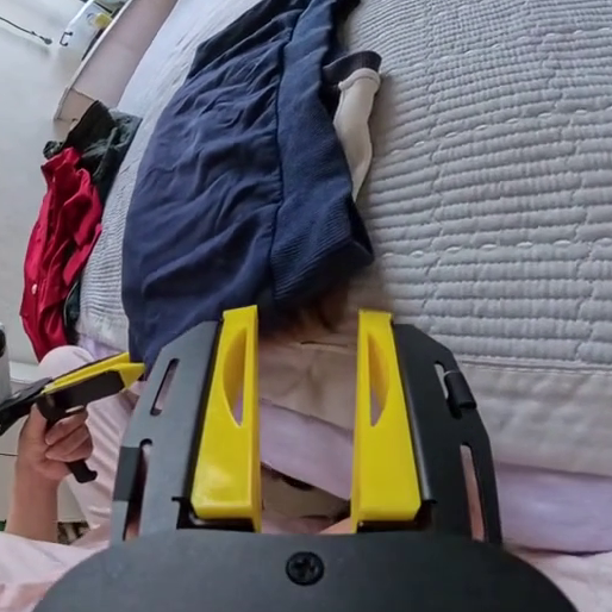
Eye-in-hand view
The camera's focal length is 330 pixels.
If I'm looking through this camera, how far away is the spot at (181, 255)? Roughly is fine.
26 cm
Determine whether the spot at (411, 76) is located at a distance greater than 42 cm from the camera.
no
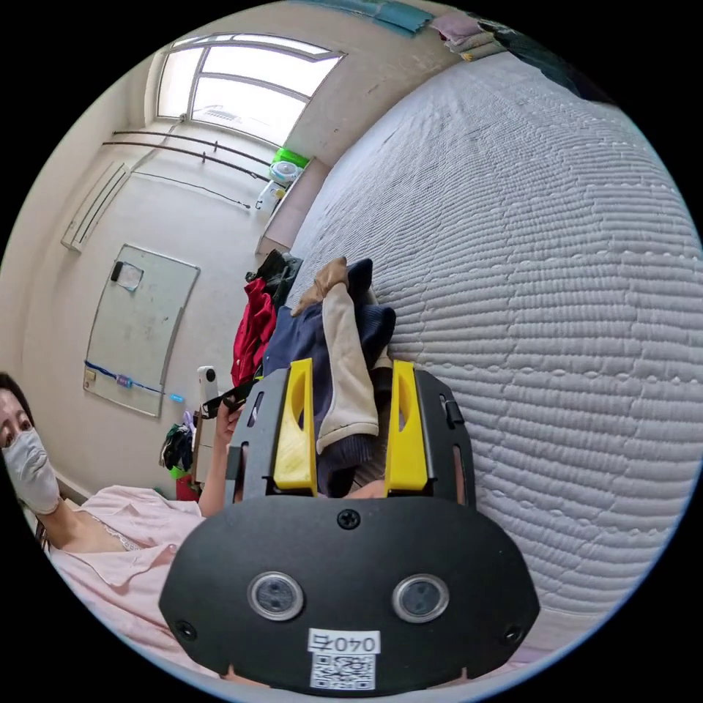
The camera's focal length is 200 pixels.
If I'm looking through this camera, how far away is the spot at (523, 273)? Roughly is fine.
9 cm
Determine whether the spot at (471, 354) is located at a distance greater than 8 cm from the camera.
yes
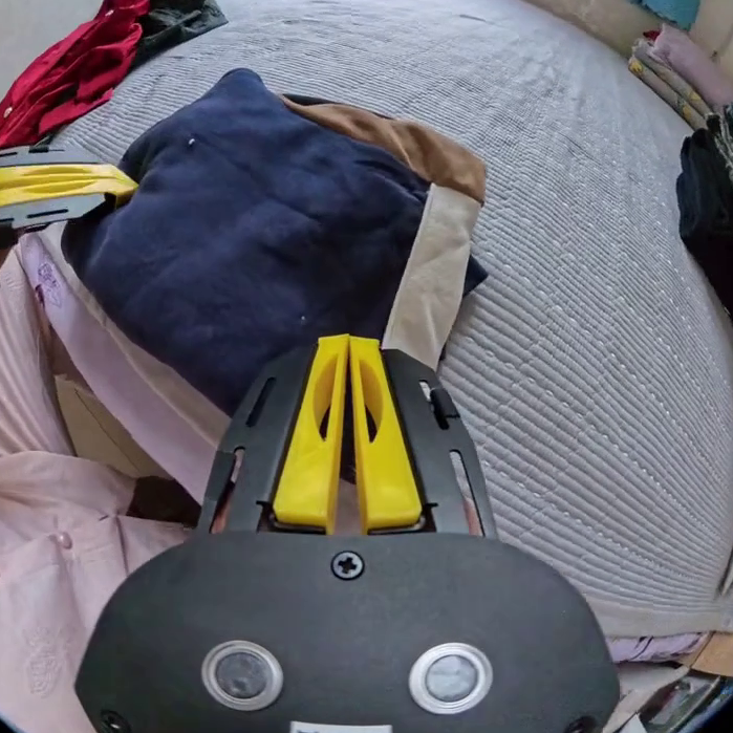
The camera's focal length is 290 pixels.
If I'm looking through this camera, how far away is the spot at (601, 251)? Roughly is fine.
22 cm
Determine whether the spot at (544, 448) is located at a distance greater than 30 cm from the camera.
no
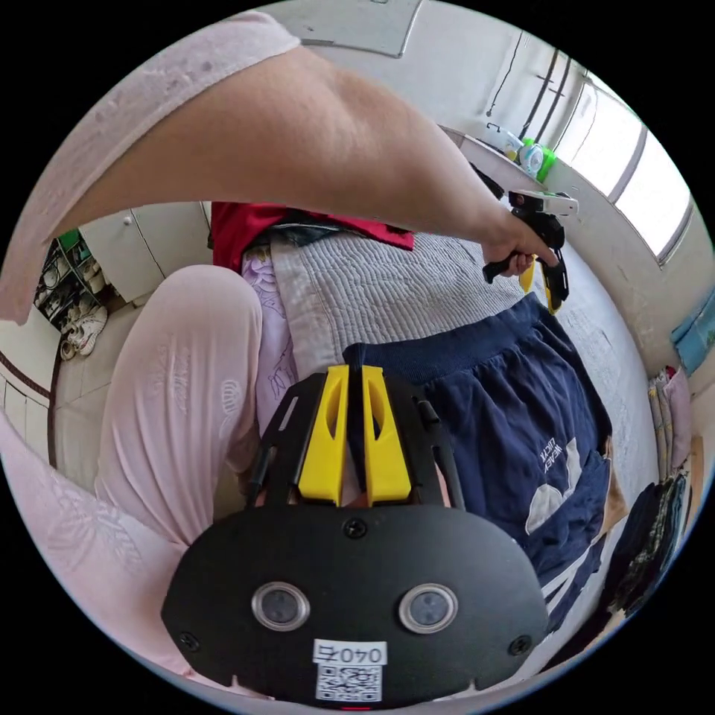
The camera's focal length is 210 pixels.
If I'm looking through this camera, how far away is the spot at (307, 265)? Roughly is fine.
24 cm
Determine whether the spot at (302, 314) is located at a distance greater than 10 cm from the camera.
yes
